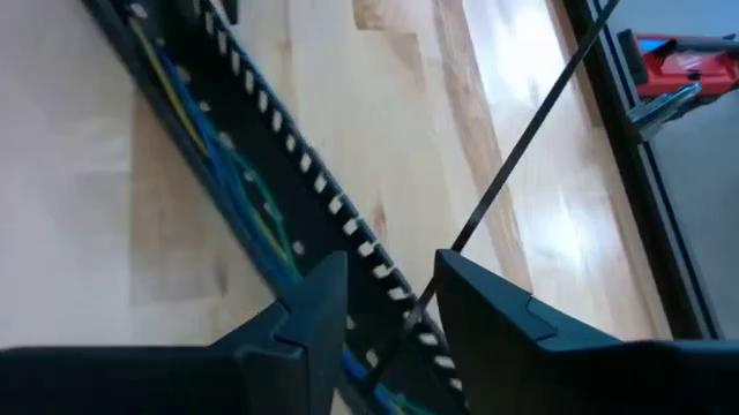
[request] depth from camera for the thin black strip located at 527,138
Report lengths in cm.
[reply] approximately 27.0 centimeters
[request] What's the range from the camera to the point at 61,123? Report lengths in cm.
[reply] approximately 19.5 centimeters
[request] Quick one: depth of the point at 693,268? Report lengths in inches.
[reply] approximately 10.1 inches
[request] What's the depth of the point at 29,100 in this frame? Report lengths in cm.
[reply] approximately 19.4 centimeters
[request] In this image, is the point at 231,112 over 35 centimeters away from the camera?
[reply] no
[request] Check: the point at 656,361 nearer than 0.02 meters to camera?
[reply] no
